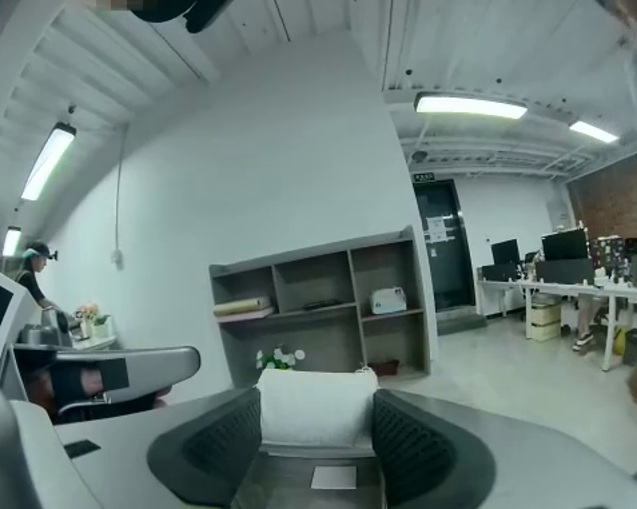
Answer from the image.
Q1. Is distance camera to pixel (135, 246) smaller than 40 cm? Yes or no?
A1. no

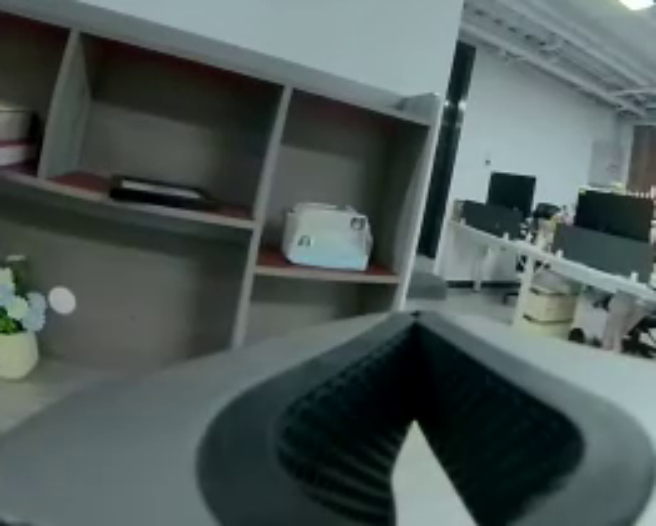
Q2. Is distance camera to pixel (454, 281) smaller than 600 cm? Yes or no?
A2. yes

